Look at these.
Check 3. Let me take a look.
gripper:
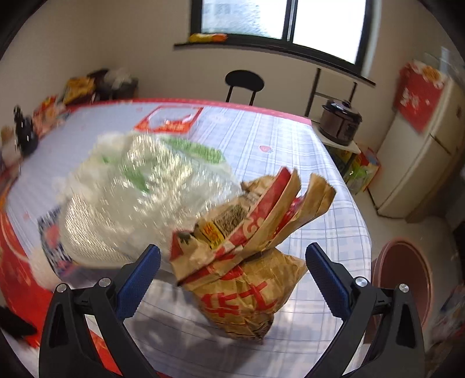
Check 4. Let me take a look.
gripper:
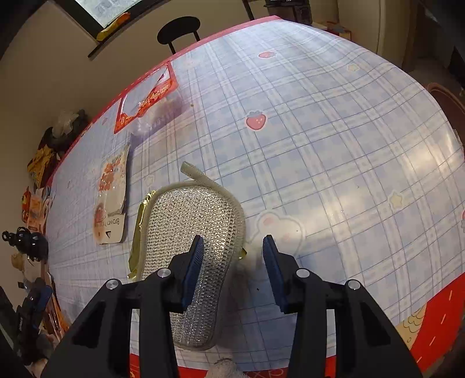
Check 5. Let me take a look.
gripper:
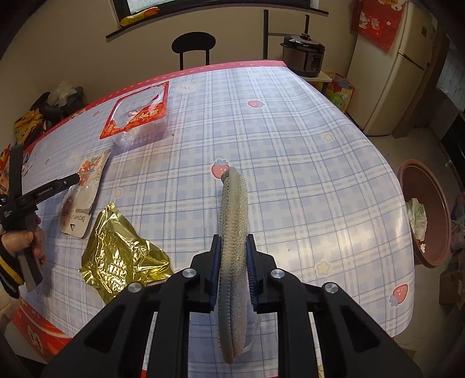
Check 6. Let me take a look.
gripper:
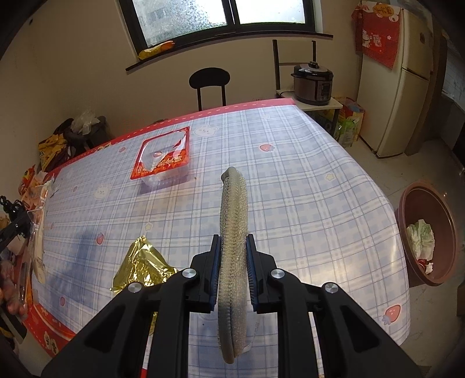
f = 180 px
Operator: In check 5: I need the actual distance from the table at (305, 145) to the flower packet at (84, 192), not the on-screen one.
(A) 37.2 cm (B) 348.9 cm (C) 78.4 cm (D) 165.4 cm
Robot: (A)
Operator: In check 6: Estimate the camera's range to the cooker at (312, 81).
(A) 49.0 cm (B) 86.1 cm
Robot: (B)
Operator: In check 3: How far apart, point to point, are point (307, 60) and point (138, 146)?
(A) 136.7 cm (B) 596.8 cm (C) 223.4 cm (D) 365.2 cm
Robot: (A)
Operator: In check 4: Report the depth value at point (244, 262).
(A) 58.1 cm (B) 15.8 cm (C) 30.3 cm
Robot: (B)
